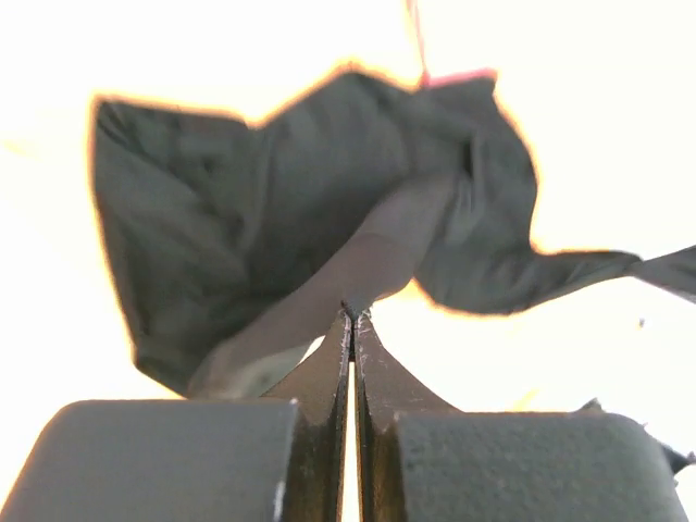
1. Is the distance from the camera to the surface at (x=119, y=222) greater than the distance to the surface at (x=605, y=371)?
no
2. Can you tell how far the surface at (x=88, y=255) is from the camera?
Estimated at 0.347m.
3. Of the two, the surface at (x=595, y=469) and the surface at (x=508, y=177), which one is farther back?
Farther: the surface at (x=508, y=177)
